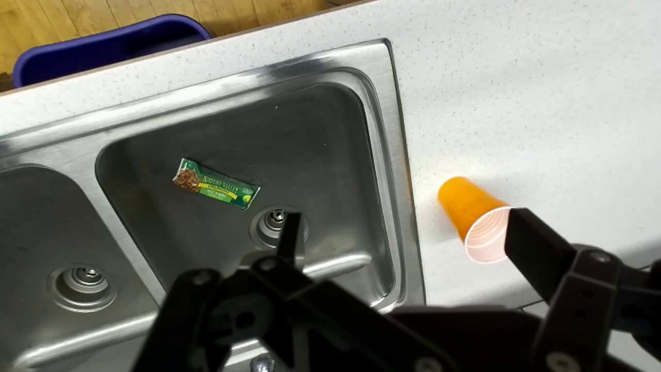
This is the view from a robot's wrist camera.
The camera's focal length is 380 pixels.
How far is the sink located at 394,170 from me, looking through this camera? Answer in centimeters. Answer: Roughly 55.4 centimeters.
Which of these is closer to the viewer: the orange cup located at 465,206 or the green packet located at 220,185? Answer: The orange cup is in front.
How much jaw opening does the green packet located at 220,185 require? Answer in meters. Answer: 0.048 meters wide.
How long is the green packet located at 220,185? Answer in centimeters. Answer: I make the green packet located at 220,185 about 13.4 centimeters.
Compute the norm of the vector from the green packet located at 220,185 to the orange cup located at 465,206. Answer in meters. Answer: Roughly 0.397 meters.
